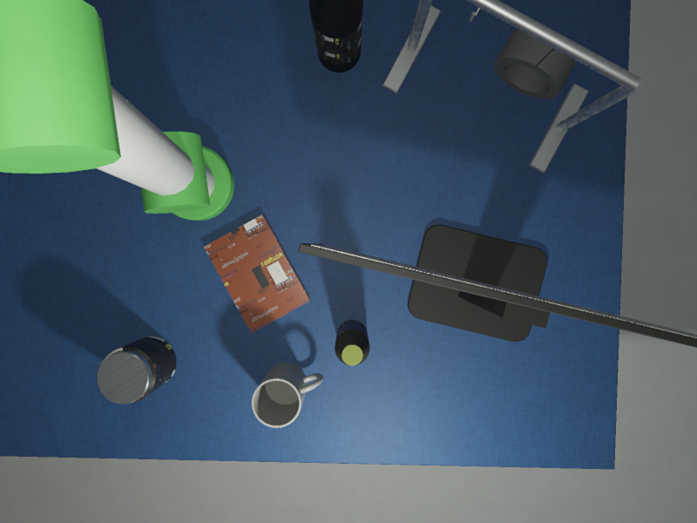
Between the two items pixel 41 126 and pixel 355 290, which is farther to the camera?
pixel 355 290

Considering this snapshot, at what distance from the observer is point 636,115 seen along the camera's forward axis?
4.980 ft

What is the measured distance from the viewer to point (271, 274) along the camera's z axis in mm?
914

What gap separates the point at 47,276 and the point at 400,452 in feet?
2.297

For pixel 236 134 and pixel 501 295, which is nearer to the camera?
pixel 501 295

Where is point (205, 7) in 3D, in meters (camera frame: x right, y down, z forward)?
(-0.250, -0.443, 0.913)

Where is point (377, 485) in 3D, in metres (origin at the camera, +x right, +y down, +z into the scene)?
(0.087, 0.665, 1.554)

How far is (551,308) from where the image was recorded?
45.8 centimetres

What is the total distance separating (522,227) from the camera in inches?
36.26

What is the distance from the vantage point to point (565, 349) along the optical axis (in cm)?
92.7

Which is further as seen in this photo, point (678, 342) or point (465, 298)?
point (465, 298)

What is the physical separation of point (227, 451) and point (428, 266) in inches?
19.13

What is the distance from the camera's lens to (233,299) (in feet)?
3.005

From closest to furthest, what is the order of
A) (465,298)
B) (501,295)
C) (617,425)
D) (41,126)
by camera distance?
(41,126), (501,295), (465,298), (617,425)

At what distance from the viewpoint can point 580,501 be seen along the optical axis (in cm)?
155.2

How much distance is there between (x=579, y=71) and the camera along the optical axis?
0.913 metres

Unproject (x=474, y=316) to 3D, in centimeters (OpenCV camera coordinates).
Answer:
(22.0, 9.7, 91.6)

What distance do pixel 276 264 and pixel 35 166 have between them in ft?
1.768

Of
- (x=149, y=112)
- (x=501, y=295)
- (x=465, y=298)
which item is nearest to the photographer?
(x=501, y=295)

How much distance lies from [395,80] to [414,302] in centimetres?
38.6

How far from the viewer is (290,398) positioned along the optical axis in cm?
92.8

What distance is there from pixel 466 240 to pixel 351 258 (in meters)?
0.499

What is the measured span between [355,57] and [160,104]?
1.149ft
